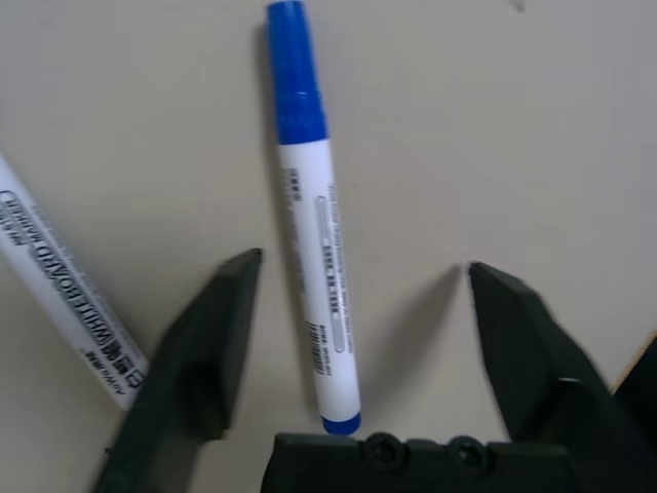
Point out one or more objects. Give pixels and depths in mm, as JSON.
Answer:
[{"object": "blue cap", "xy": [297, 82], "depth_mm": 108}]

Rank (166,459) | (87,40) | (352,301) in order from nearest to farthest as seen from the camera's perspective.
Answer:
(166,459) < (87,40) < (352,301)

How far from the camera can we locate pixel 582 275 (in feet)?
0.47

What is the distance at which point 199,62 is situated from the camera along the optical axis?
111 mm

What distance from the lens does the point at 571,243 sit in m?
0.14

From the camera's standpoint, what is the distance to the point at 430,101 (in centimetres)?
11.6

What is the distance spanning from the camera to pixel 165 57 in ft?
0.36

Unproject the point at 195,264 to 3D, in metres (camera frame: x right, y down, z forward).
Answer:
(-0.042, 0.005, 0.129)

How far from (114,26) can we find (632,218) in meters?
0.17

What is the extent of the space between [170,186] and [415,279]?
0.273 ft

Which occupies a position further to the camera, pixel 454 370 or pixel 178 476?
pixel 454 370

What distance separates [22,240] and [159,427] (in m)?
0.09

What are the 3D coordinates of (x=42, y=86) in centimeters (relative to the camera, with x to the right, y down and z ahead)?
(-7.9, -4.5, 11.1)

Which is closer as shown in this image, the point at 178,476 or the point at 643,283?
the point at 178,476

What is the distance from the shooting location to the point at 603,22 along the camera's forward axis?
112 mm

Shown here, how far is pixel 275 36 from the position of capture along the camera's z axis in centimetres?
10.5

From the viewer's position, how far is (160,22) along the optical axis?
10.7 cm

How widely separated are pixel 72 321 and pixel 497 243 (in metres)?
0.14
